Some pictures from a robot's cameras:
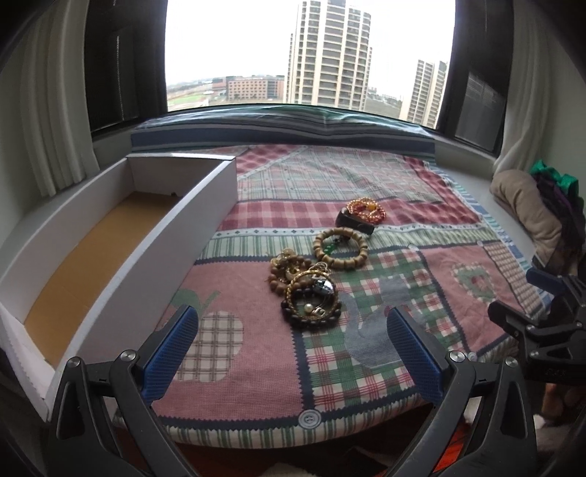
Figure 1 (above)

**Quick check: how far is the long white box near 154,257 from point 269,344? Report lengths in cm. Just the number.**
15.9

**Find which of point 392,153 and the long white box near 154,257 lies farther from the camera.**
point 392,153

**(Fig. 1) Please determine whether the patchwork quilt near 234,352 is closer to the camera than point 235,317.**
yep

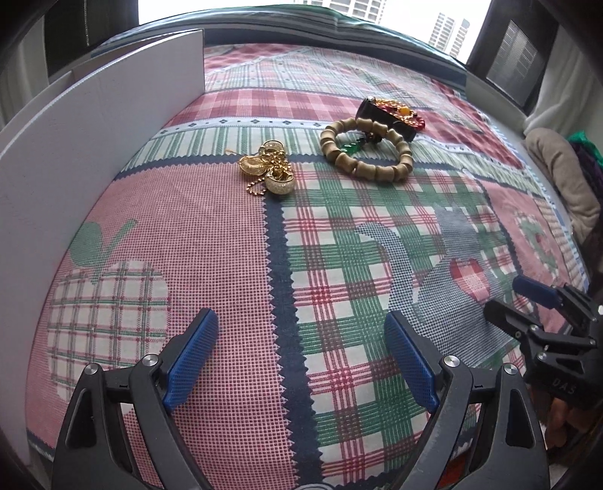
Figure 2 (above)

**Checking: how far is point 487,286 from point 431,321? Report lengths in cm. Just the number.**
7.5

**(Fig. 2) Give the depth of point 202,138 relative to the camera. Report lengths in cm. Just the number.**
17.5

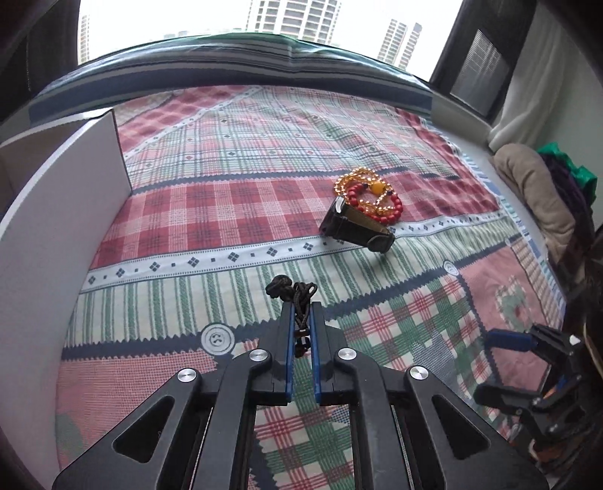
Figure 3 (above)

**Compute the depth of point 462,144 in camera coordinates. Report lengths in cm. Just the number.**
58.6

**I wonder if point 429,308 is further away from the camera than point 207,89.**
nope

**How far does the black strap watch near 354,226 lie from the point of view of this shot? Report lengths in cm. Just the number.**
17.8

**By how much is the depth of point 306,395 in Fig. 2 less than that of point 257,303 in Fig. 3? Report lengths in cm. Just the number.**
6.7

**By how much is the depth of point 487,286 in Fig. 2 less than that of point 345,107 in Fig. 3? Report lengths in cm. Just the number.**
29.9

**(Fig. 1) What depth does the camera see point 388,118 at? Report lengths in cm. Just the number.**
75.4

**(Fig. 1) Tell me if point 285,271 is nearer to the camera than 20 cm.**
nope

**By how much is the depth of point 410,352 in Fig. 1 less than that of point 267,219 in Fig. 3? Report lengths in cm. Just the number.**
12.4

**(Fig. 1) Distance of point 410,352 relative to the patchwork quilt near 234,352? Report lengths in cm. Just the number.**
19.5

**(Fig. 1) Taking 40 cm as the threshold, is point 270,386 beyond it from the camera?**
nope

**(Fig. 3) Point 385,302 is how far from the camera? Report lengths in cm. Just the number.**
17.6

